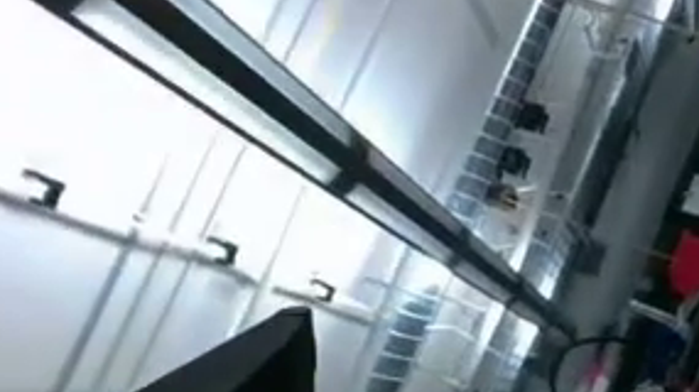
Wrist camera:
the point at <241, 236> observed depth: 122.7 in
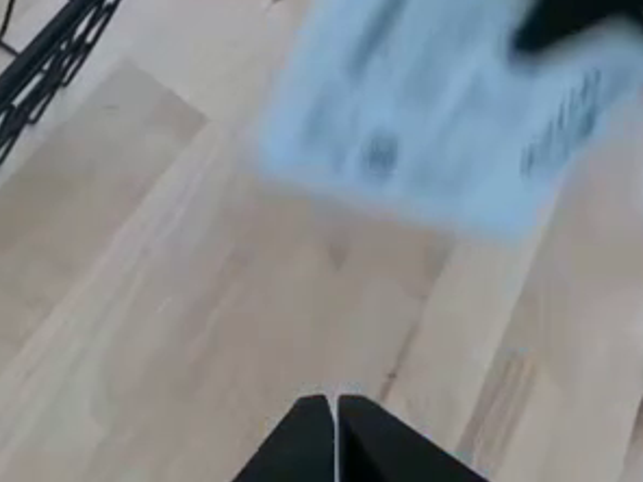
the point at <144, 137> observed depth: 12.6 in
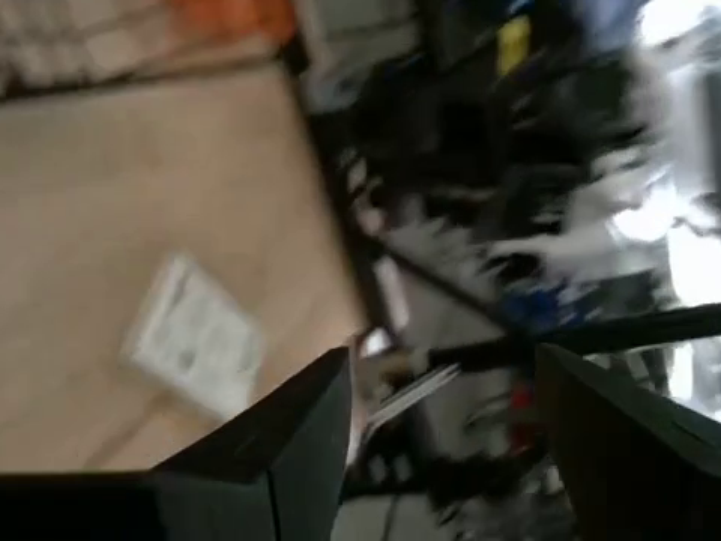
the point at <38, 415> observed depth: 10.3 in
